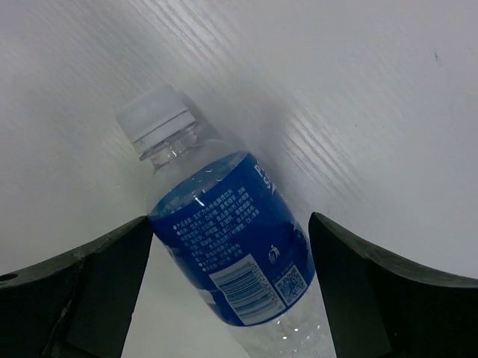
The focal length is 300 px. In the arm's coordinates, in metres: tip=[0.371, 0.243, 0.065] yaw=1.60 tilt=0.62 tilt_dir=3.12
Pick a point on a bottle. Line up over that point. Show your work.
Bottle: at (222, 220)
Where the gripper would land: (230, 219)
Error right in the image ≈ -0.003 m
Error up in the image ≈ 0.010 m
Image right, in the arm's axes = (cos(yaw), sin(yaw)) = (cos(1.60), sin(1.60)) = (-0.029, 1.000)
Image up, in the arm's axes = (-sin(yaw), cos(yaw)) = (-1.000, -0.029)
Move = error right × image right + error up × image up = -0.003 × (-0.029, 1.000) + 0.010 × (-1.000, -0.029) = (-0.010, -0.003) m
New position = tip + move = (0.371, 0.243) + (-0.010, -0.003) = (0.361, 0.240) m
Length of the move = √((-0.010)² + (-0.003)²) = 0.010 m
Lined up before the move (within 0.02 m)? 0.010 < 0.02, so yes
